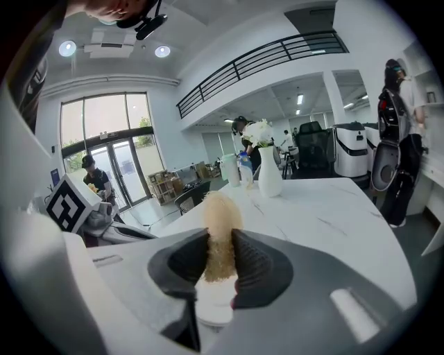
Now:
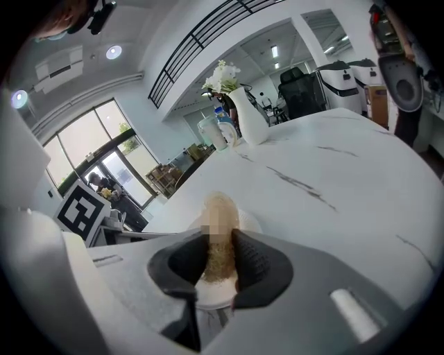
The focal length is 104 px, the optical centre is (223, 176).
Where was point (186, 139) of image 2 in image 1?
[198, 155]
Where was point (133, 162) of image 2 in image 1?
[141, 158]
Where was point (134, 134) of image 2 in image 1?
[151, 132]
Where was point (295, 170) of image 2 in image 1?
[297, 234]
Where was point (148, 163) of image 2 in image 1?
[155, 165]
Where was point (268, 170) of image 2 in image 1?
[276, 227]
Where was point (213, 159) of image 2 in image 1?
[225, 193]
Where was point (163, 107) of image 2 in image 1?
[186, 119]
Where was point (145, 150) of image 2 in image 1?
[156, 151]
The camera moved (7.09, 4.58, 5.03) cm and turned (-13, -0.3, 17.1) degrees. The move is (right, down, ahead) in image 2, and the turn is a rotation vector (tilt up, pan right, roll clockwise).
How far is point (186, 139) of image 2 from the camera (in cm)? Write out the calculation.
Match in image 1: (198, 155)
Lens distortion: small
With the camera's turn undone = (198, 155) rotated by (13, 0.3, -17.1) degrees = (188, 138)
Shift in x = 188 - 186 = 2 px, too small to triangulate
Depth: about 449.3 cm
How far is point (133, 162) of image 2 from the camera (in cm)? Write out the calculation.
Match in image 1: (141, 158)
Lens distortion: too large to triangulate
Depth: about 318.7 cm
